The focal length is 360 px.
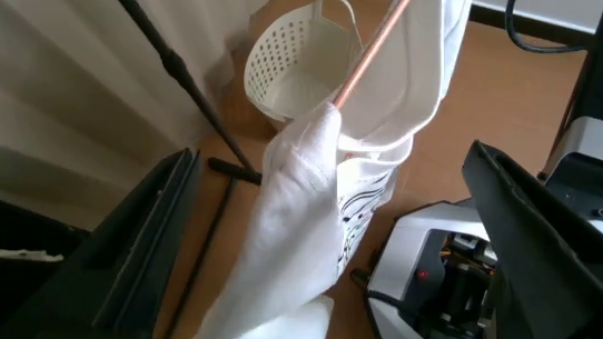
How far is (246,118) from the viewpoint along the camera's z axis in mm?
1480

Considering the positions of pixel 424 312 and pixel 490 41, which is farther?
pixel 490 41

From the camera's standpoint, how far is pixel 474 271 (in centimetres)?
108.3

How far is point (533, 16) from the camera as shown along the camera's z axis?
1435mm

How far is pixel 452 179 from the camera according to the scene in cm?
134.1

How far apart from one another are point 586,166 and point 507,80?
1.183 m

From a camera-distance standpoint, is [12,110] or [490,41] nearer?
[12,110]

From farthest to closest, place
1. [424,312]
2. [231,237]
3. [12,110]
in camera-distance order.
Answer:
[231,237] > [424,312] > [12,110]

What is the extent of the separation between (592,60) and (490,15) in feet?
3.966

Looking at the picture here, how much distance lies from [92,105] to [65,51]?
0.135 m

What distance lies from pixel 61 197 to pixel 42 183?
7.3cm

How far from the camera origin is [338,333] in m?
1.206

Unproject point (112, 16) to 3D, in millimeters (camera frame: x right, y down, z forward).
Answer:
(-388, -317, 745)

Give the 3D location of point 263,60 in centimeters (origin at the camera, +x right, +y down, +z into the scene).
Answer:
(-13.5, -38.6, 128.1)

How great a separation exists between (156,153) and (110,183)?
0.659ft

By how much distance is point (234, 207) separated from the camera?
4.460 feet

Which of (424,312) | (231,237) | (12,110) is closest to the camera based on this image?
(12,110)

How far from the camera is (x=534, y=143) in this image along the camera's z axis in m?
1.351

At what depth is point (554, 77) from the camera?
1422mm

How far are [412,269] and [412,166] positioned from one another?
44.1 cm

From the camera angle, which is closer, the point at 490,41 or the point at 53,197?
the point at 53,197

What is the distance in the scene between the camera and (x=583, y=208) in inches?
16.69

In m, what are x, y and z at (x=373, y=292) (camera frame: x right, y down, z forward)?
(0.217, 0.373, 1.080)
